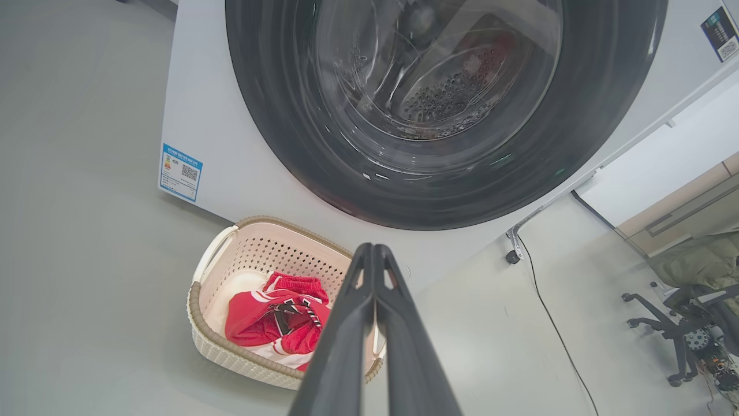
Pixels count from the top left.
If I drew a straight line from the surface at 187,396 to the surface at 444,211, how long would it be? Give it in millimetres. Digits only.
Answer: 448
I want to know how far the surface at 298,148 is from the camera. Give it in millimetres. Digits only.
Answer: 405
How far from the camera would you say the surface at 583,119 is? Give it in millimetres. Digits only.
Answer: 325
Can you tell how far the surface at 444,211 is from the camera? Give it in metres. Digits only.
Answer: 0.416
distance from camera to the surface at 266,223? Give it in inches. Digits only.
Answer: 18.6
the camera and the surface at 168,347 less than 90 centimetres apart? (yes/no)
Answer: Yes.
